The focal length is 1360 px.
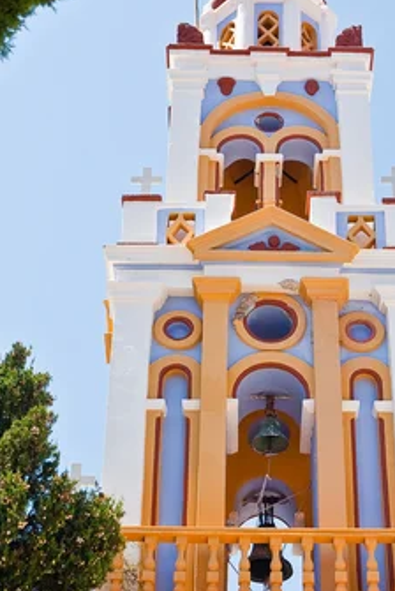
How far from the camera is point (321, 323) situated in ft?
39.6

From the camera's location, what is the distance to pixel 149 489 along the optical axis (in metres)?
11.1

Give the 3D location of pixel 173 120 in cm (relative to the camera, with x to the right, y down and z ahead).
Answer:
(-24, -179, 1393)

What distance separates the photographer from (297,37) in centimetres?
1489

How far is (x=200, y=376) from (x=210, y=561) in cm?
224

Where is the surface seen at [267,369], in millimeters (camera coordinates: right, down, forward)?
(616, 655, 12000)

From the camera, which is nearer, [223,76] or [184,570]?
[184,570]

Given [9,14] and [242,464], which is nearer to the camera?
[9,14]

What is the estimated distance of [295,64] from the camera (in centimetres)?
1442

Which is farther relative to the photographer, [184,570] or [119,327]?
[119,327]

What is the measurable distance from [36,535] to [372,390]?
4.50m

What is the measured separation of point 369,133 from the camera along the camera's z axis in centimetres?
1390

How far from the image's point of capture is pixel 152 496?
11.1 metres

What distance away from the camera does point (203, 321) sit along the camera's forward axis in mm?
12132

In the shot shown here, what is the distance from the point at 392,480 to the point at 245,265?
2484mm

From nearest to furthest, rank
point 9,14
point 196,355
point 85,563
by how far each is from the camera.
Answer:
point 9,14
point 85,563
point 196,355

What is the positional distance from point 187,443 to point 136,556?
4.52 ft

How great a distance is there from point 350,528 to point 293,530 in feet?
1.95

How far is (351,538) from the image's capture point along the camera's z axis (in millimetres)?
10145

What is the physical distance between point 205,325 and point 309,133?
2.97 metres

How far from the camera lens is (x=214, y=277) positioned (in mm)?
12297

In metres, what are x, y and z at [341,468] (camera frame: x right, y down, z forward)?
(1.18, 1.42, 11.12)

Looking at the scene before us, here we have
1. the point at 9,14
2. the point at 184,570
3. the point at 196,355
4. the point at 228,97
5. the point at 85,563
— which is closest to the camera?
the point at 9,14
